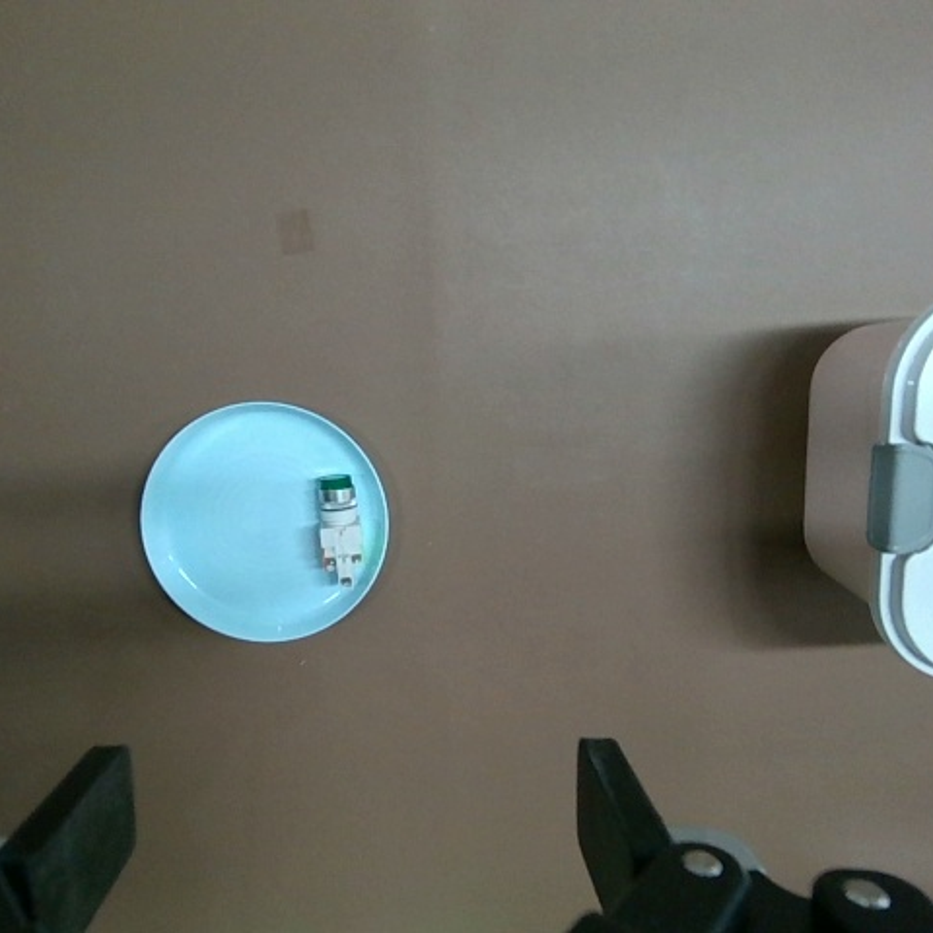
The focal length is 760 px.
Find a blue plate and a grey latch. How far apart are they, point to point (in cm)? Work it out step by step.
Blue plate: at (230, 506), depth ≈ 57.1 cm
Grey latch: at (908, 471), depth ≈ 42.7 cm
Gap across the image ≈ 42.1 cm
Depth gap = 57.1 - 42.7 = 14.4 cm
Total distance = sqrt(gap across the image^2 + depth gap^2) = sqrt(42.1^2 + 14.4^2) = 44.5 cm
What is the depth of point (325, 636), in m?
0.597
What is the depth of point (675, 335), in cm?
56.2
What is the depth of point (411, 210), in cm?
54.1
